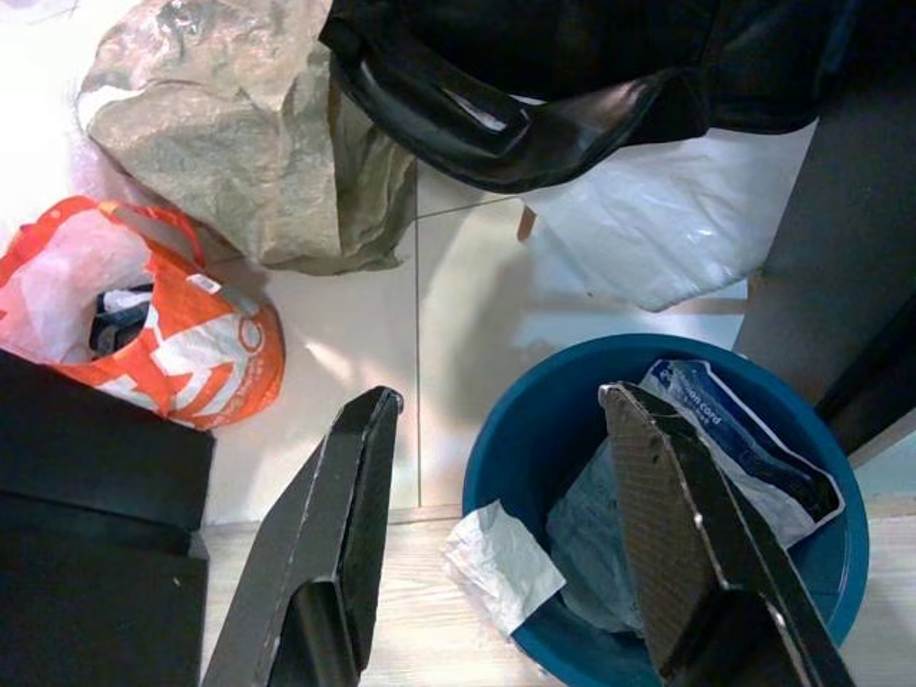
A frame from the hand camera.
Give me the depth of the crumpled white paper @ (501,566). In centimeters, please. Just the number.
49.5

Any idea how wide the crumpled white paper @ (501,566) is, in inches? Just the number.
3.9

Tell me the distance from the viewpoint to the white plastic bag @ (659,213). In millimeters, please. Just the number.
574

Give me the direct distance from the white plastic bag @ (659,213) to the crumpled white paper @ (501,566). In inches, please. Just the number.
14.4

